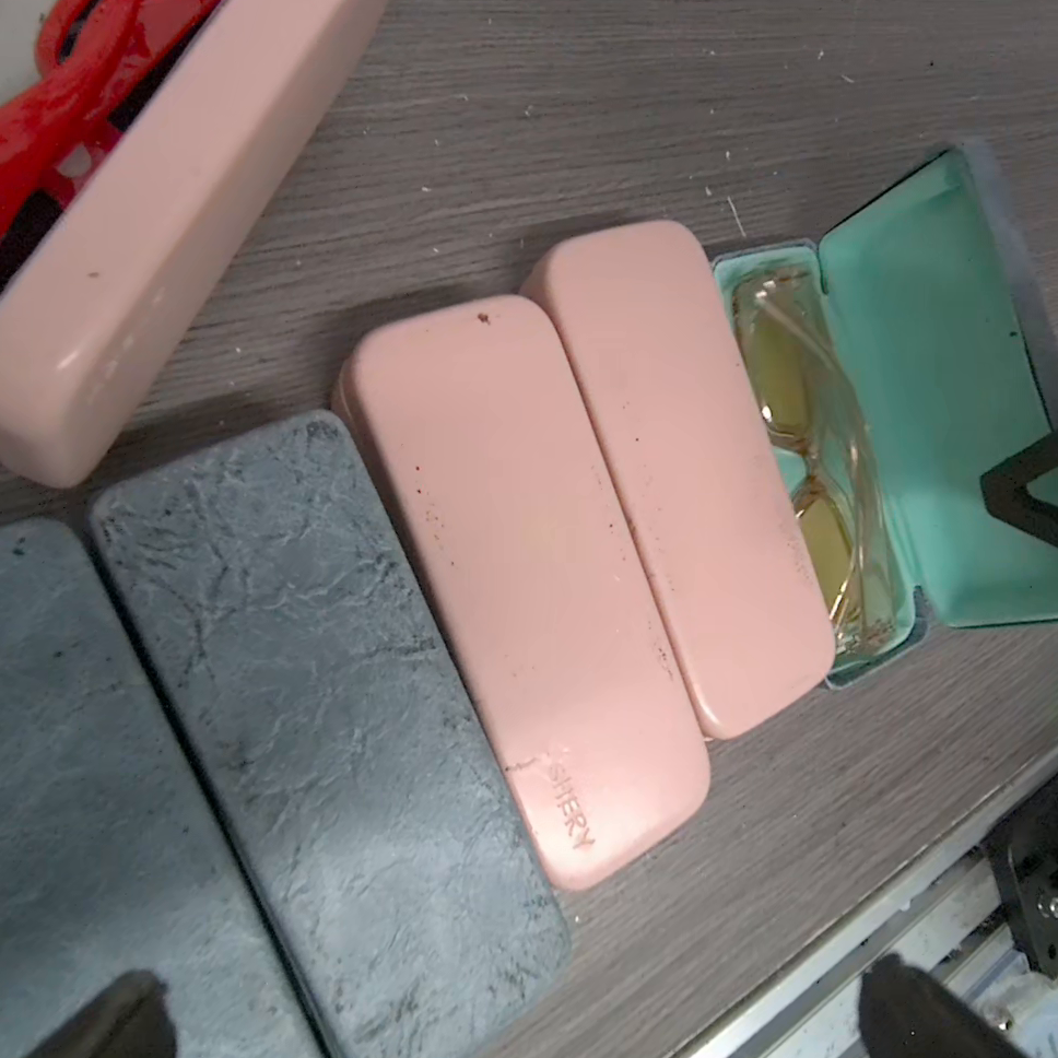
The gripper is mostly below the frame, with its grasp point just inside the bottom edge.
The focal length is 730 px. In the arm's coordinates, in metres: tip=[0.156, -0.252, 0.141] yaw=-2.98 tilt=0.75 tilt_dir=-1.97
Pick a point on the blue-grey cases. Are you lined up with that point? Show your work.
Blue-grey cases: pixel (121, 765)
Where the gripper would land if lowered vertically: (335, 876)
Error right in the picture ≈ -0.048 m
Error up in the picture ≈ 0.026 m
Picture right, in the arm's axes = (cos(yaw), sin(yaw)) = (cos(-2.98), sin(-2.98)) = (-0.987, -0.161)
Picture up, in the arm's axes = (-sin(yaw), cos(yaw)) = (0.161, -0.987)
Move = error right × picture right + error up × picture up = -0.048 × (-0.987, -0.161) + 0.026 × (0.161, -0.987) = (0.052, -0.018) m
Goal = tip + move = (0.156, -0.252) + (0.052, -0.018) = (0.208, -0.270) m
Length of the move = √(0.052² + (-0.018)²) = 0.055 m
Lined up (within 0.02 m)? 0.055 ≥ 0.02, so no
